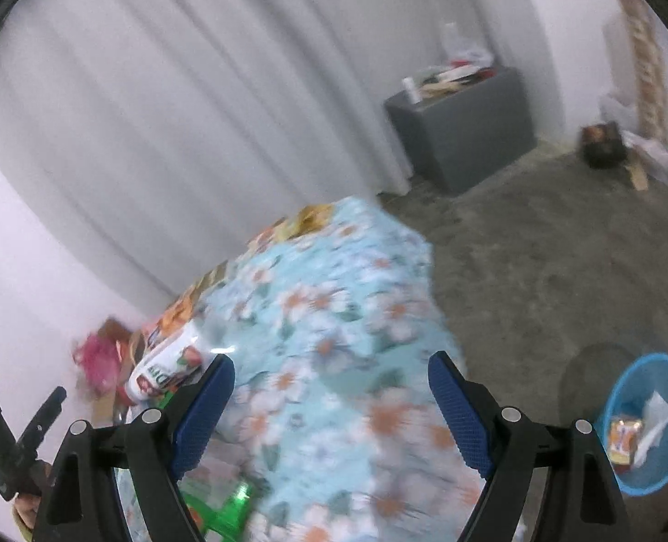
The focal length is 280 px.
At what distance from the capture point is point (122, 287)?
3.450ft

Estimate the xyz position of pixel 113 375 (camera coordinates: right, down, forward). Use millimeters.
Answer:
(-991, 448, 926)

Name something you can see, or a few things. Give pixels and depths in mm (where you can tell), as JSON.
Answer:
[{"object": "white packet", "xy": [164, 364], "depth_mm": 324}, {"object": "dark box", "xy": [603, 141]}, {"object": "blue wastebasket", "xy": [650, 423]}]

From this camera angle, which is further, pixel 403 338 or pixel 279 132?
pixel 279 132

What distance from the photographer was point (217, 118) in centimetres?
88.3

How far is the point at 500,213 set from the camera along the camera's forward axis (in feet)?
2.91

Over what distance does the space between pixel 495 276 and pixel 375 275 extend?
620 millimetres

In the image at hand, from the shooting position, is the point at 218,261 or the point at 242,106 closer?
the point at 242,106

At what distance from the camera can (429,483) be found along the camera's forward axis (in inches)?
5.57

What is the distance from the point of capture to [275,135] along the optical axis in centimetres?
99.2

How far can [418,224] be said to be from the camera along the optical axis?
1072 millimetres

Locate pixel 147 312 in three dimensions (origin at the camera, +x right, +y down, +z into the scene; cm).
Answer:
(-88.7, 18.3, 113.3)

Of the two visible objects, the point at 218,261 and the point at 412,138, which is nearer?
the point at 412,138

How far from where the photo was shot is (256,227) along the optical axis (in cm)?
118.1

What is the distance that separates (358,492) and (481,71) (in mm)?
1265

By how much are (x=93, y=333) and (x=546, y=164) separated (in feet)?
7.23

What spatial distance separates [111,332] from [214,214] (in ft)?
2.54

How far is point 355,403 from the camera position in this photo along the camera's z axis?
21.0 cm
